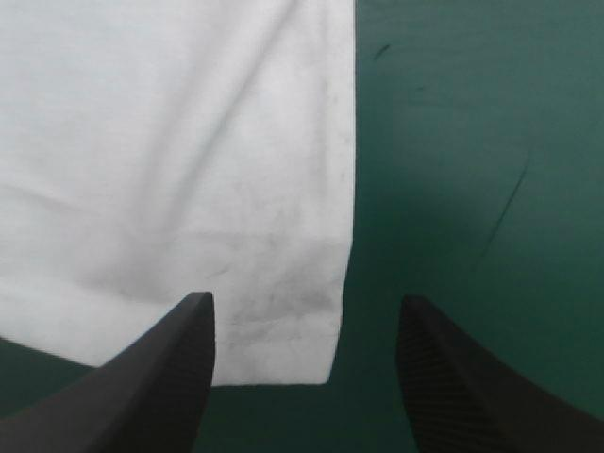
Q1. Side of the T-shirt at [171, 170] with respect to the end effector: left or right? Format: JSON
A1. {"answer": "left"}

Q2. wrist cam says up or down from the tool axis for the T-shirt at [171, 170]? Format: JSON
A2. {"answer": "up"}

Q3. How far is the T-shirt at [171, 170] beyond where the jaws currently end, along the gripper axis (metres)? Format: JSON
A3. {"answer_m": 0.052}

